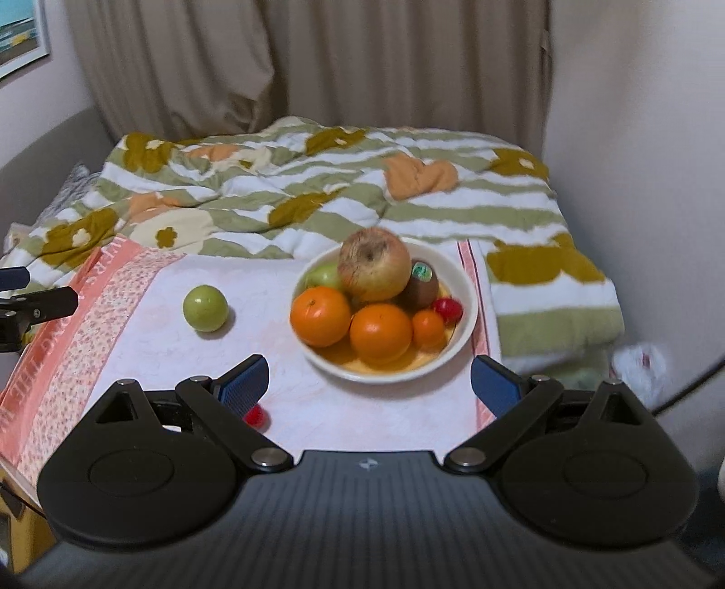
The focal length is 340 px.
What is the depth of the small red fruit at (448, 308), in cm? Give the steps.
Physical size: about 3.1 cm
Opposite edges: (439, 298), (459, 320)
Size in the image = sqrt((459 - 439)^2 + (320 - 298)^2) = 30 px
Depth = focal length * physical size / size in the image = 340 * 3.1 / 30 = 35.1 cm
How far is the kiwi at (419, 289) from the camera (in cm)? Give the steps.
Physical size: about 5.2 cm
Opposite edges: (412, 310), (429, 265)
Size in the image = sqrt((429 - 412)^2 + (310 - 265)^2) = 48 px
Depth = focal length * physical size / size in the image = 340 * 5.2 / 48 = 36.8 cm
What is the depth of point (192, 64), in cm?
107.6
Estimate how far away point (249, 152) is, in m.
1.11
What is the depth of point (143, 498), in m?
0.04
